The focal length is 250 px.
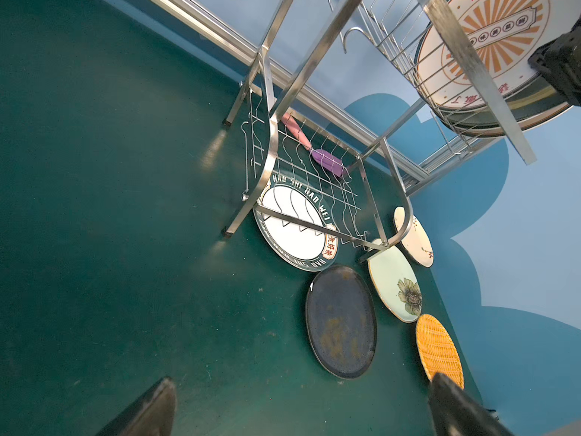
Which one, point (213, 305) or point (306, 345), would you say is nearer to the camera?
point (213, 305)

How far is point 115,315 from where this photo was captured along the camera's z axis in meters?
0.257

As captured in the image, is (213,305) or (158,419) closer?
(158,419)

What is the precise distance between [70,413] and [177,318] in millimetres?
109

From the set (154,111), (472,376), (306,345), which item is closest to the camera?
(306,345)

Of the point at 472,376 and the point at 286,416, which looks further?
the point at 472,376

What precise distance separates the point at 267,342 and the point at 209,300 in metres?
0.095

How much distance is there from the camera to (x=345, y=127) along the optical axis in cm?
67.4

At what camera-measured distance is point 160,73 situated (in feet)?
1.520

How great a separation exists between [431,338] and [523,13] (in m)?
0.560

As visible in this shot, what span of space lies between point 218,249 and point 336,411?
280 mm

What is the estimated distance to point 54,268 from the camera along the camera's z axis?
250 millimetres

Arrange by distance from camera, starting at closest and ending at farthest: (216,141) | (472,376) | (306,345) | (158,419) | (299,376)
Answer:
(158,419), (299,376), (306,345), (216,141), (472,376)

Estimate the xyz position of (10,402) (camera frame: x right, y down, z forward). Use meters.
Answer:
(-0.219, 0.134, 0.192)

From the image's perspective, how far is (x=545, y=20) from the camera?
31.5 centimetres

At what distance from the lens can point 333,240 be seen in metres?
0.502

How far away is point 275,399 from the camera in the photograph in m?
0.300

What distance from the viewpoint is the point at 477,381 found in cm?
66.6

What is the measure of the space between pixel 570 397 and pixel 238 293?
2.676 feet

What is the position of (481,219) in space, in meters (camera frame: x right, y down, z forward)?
(0.592, 0.007, 0.748)

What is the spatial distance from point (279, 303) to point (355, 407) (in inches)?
7.63

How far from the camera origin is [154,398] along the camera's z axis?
72 millimetres

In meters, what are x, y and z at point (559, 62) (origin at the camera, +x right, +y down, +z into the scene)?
(0.228, -0.122, 0.216)
